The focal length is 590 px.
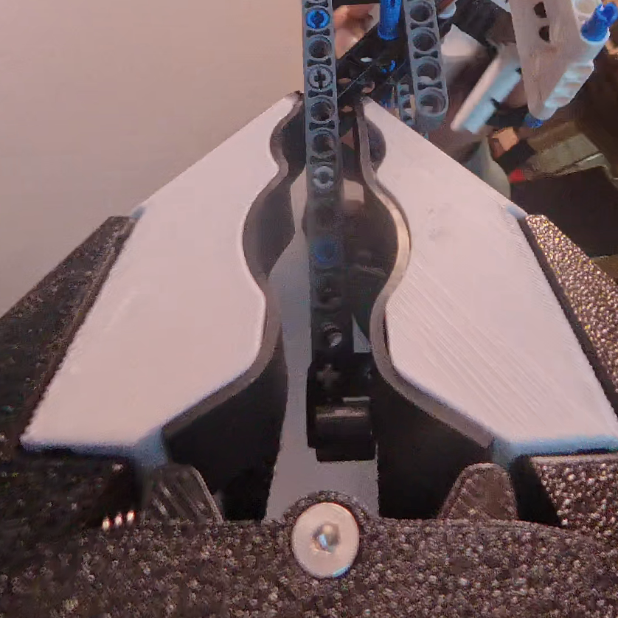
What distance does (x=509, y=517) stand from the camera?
63 mm

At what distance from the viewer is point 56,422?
0.237 ft

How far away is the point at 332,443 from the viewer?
4.73 inches

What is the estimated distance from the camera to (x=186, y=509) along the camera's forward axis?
0.211 ft

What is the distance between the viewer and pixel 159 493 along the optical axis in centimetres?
6.6

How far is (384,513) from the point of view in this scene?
139 millimetres

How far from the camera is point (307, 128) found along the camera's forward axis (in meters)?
0.123

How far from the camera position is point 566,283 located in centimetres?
8.4
